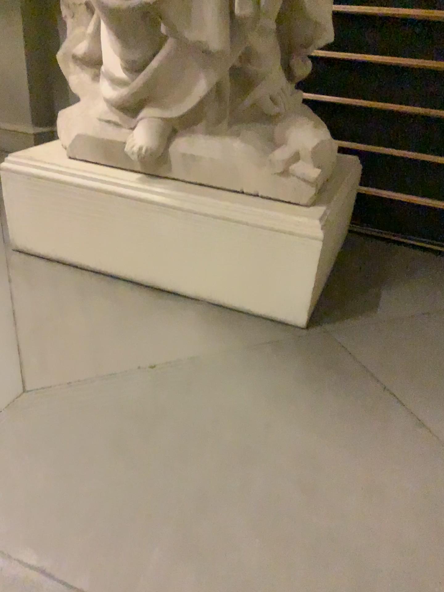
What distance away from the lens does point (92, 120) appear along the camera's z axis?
2.38m

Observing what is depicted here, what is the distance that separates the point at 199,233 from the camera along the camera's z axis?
216 centimetres

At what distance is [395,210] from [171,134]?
5.53 feet

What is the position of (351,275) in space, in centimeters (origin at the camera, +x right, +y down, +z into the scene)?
(71, -8, 266)

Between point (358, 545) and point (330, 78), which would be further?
point (330, 78)

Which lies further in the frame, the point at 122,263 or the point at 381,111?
the point at 381,111

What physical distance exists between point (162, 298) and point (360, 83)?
73.8 inches

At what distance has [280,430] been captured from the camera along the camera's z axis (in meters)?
1.61

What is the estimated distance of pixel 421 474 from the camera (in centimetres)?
151

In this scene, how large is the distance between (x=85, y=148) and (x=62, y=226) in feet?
1.30

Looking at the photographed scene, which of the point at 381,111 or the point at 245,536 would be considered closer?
the point at 245,536

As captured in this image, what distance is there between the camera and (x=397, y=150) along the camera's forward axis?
3033 mm

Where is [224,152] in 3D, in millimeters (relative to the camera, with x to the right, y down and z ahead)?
(14, -586, 2102)

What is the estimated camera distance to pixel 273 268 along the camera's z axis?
209 cm

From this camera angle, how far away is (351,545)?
128 cm

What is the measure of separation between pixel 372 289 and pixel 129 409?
147 centimetres

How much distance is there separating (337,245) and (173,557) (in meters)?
1.72

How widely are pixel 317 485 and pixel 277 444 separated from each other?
18 centimetres

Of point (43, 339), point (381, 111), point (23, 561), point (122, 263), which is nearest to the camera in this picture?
point (23, 561)

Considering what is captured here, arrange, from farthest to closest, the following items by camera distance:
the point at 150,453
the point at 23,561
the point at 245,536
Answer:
the point at 150,453
the point at 245,536
the point at 23,561

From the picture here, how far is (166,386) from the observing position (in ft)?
5.76

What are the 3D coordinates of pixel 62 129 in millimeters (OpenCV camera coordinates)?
(-799, -806, 2475)

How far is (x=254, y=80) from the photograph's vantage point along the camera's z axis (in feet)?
7.00
